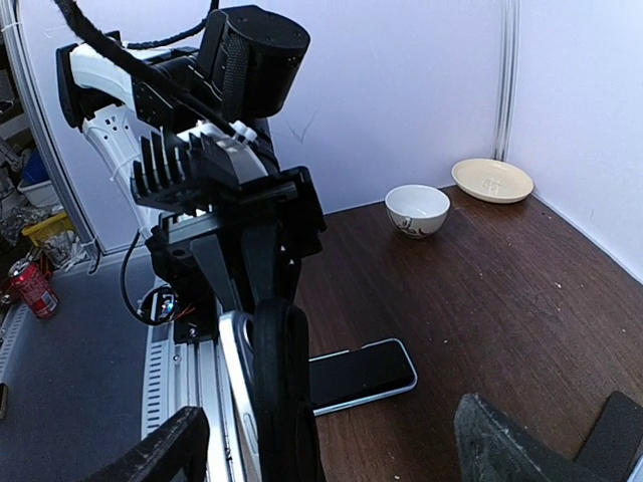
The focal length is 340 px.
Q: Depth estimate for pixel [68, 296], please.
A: Measured from the camera, pixel [68, 296] is 0.548m away.
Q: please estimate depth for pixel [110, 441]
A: Measured from the camera, pixel [110, 441] is 0.322m away.
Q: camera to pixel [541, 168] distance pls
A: The distance from the camera to pixel [541, 168] is 0.687m.
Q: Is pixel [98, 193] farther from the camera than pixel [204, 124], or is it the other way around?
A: Comparing how far pixel [98, 193] and pixel [204, 124] are from the camera, the farther is pixel [98, 193].
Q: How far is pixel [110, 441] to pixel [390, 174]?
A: Measured in 3D, the distance from pixel [110, 441] to pixel [390, 174] is 0.740m.
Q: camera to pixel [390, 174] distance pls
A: The distance between the camera and pixel [390, 174] comes out to 0.769m.
